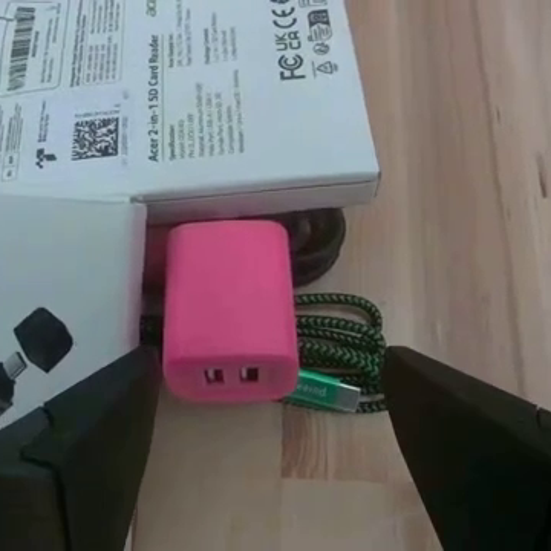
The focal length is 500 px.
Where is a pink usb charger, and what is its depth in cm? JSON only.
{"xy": [227, 331], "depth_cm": 11.4}
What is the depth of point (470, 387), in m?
0.083
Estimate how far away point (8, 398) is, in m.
0.119
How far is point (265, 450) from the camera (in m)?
0.154
